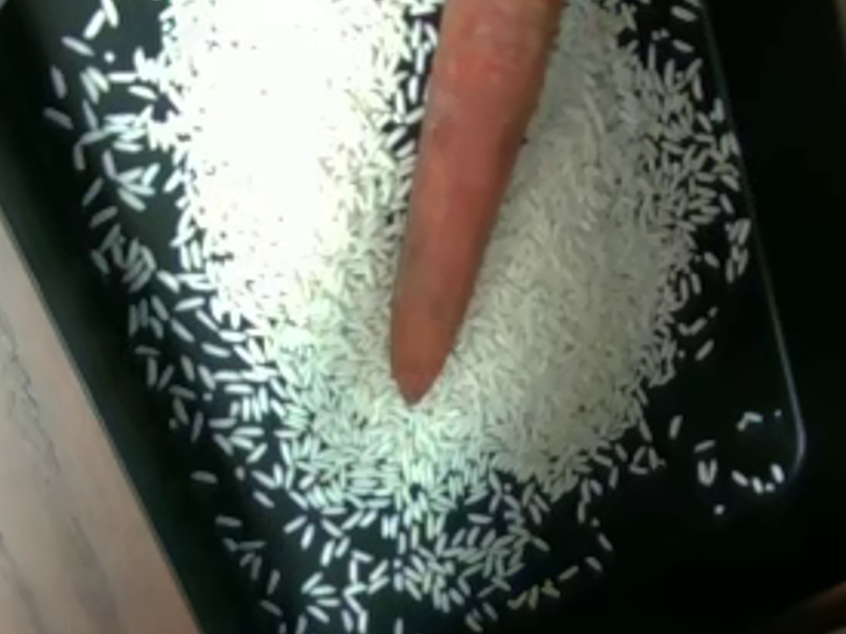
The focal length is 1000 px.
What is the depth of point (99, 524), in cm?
24.7
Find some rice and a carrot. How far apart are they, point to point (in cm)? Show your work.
Rice: at (370, 309), depth ~ 25.0 cm
Carrot: at (478, 127), depth ~ 22.8 cm
Gap in the image plane ~ 4.7 cm
Depth gap = 25.0 - 22.8 = 2.2 cm
Straight-line distance = sqrt(gap in the image plane**2 + depth gap**2) = sqrt(4.7**2 + 2.2**2) = 5.2 cm
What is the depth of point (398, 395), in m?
0.26
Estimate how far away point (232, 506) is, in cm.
25.2
